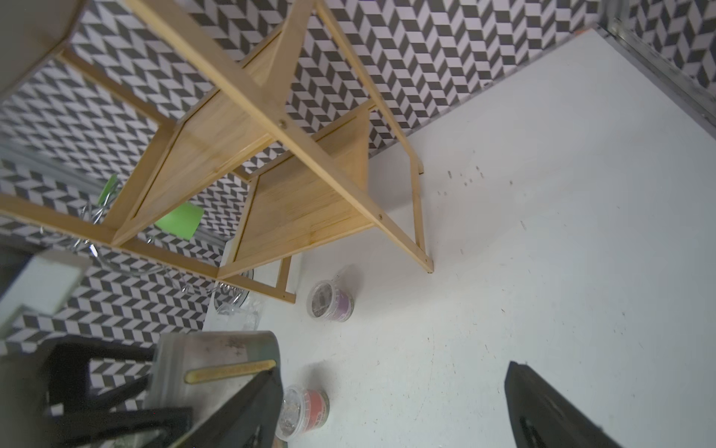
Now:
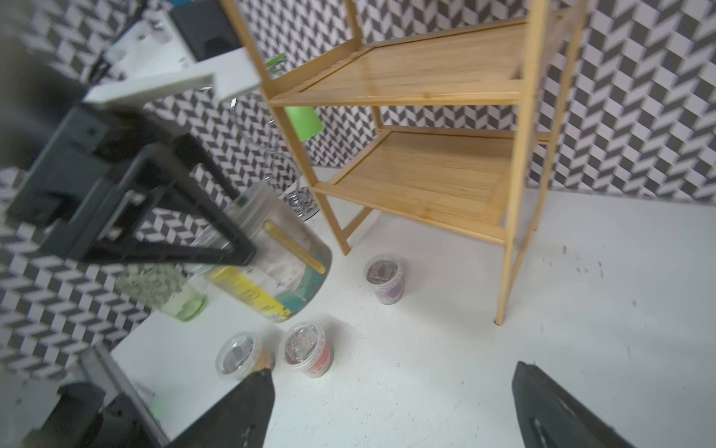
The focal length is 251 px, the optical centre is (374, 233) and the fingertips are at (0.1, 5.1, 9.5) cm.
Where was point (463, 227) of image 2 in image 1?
[342, 231]
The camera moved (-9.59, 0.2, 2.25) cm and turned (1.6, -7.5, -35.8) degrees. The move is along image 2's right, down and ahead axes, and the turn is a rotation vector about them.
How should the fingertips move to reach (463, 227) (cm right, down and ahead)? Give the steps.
Match in image 1: (342, 231)
Lens distortion: small
Without the rotation = (342, 231) rotated by (-1.6, 7.5, 35.8) degrees = (378, 229)
Parallax in x = 378 - 463 = -85 px
Pixels from centre = 378 - 374 = 4 px
Depth = (focal length · move right - pixels from centre · move ahead) / parallax = (251 · (-9.59) - 4 · 2.25) / (-85) = (-2407.09 - 9) / (-85) = -2416.09 / (-85) = 28.4 cm
Right of the camera = (x - centre x) · depth / focal length = (463 - 374) · 28.4 / 251 = 10.1 cm
Down from the camera = (y - centre y) · depth / focal length = (227 - 233) · 28.4 / 251 = -0.7 cm
Offset = (right, down, depth) - fingertips = (10.1, -0.7, 28.4) - (0.1, 5.1, 9.5) = (10.0, -5.8, 18.9) cm
Would closing now pinch that exact spot? no
